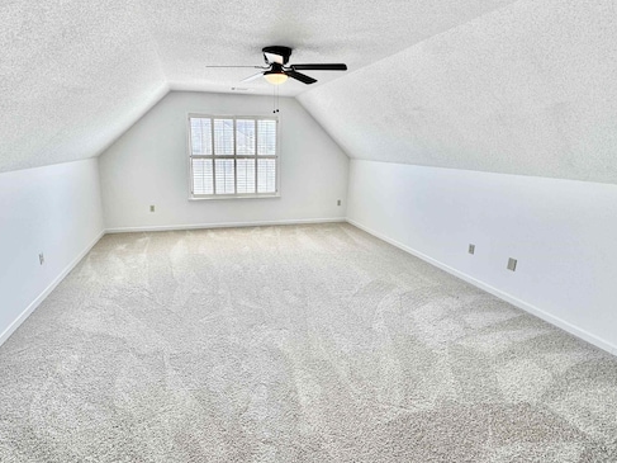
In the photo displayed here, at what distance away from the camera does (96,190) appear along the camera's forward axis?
4.98m

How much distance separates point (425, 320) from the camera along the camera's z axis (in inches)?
124

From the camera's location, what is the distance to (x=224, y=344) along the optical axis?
265cm

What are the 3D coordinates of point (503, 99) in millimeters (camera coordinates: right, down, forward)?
(1348, -928, 2638)

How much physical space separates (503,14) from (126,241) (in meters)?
4.90

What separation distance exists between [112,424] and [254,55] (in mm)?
2813

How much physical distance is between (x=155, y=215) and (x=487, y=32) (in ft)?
16.1

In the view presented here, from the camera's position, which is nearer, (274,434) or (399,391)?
(274,434)

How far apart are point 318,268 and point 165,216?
9.25 feet

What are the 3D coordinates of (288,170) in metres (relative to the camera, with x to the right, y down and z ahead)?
(-0.37, -1.03, 6.04)

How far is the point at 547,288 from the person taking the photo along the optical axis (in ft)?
10.6

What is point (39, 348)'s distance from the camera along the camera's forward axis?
2.44 meters

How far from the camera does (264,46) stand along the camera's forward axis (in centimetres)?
273

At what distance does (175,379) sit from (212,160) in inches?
159

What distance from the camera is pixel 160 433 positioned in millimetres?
1827

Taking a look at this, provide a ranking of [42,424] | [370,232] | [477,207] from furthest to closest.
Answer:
1. [370,232]
2. [477,207]
3. [42,424]

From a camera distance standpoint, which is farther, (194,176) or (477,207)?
(194,176)

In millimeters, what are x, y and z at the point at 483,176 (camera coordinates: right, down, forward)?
(1740, -560, 3819)

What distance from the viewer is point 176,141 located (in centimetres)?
532

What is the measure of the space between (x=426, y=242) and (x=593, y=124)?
2507 millimetres

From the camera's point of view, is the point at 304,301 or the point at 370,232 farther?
the point at 370,232

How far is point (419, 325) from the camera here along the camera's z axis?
10.1ft

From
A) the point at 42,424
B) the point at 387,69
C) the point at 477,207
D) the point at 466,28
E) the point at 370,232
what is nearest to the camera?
the point at 42,424
